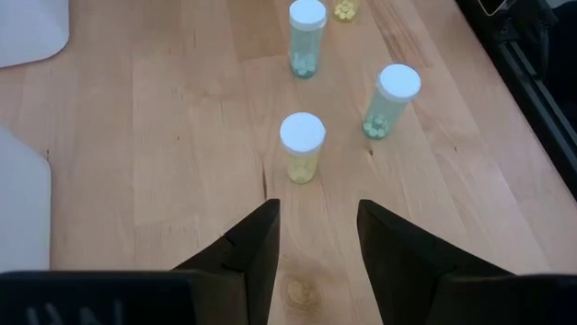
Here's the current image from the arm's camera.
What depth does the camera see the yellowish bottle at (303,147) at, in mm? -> ~178 millimeters.
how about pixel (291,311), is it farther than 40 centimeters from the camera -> No.
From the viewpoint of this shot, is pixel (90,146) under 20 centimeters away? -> No.
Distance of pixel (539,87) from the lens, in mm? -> ~269 millimeters.
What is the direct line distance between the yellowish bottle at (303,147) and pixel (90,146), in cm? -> ~18.6 centimeters.
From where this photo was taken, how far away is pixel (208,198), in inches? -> ~9.0 inches.
